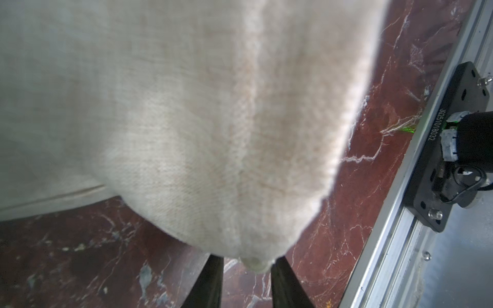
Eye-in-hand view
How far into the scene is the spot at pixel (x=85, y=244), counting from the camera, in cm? 10.0 cm or so.
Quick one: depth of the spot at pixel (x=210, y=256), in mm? The spot at pixel (x=210, y=256) sits about 83 mm away.
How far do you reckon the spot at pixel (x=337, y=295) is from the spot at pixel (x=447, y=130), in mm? They're about 214 mm apart.
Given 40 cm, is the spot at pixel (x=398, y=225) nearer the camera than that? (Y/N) Y
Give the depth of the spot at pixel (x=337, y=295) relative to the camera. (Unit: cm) 16.8 cm, roughly.
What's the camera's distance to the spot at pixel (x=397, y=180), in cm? I'd say 19.5 cm.
